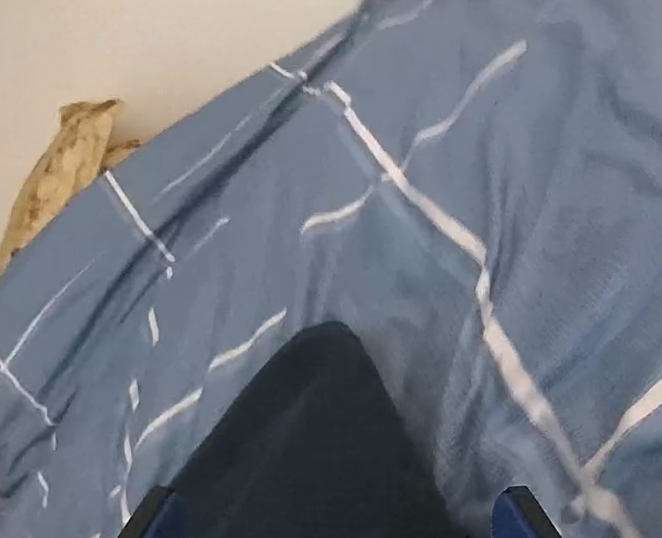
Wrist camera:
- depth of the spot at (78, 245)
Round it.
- approximately 72cm
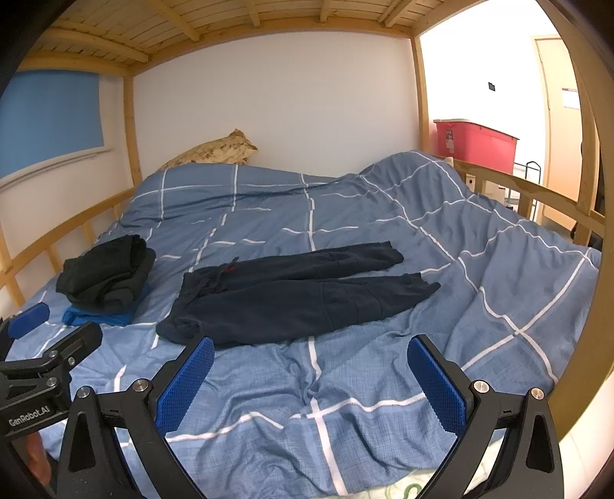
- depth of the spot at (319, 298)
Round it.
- approximately 38cm
